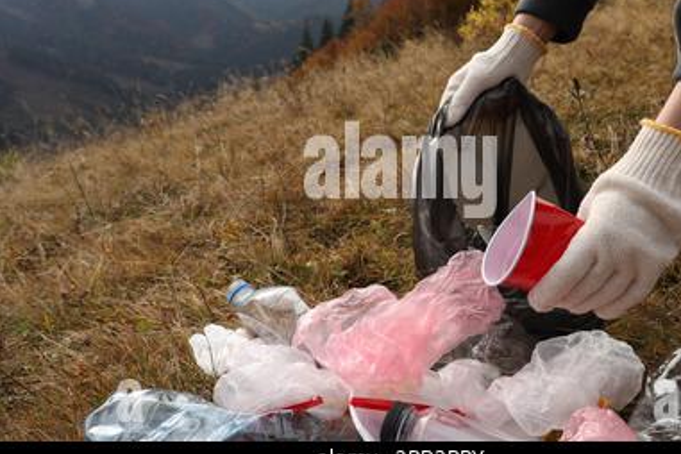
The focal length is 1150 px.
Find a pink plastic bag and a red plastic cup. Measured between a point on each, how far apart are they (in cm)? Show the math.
Pink plastic bag: at (403, 327), depth ≈ 139.0 cm
Red plastic cup: at (528, 243), depth ≈ 114.1 cm
Offset in the image plane ≈ 16.7 cm
Depth offset = 139.0 − 114.1 = 24.9 cm
Distance = √(offset in the image plane² + depth offset²) = √(16.7² + 24.9²) = 30.0 cm
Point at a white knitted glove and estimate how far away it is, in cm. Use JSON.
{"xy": [628, 227], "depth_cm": 110.1}
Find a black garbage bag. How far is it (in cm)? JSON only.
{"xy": [513, 181], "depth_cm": 155.4}
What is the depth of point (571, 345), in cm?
137.4
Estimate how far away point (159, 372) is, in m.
1.60
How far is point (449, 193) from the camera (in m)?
1.56
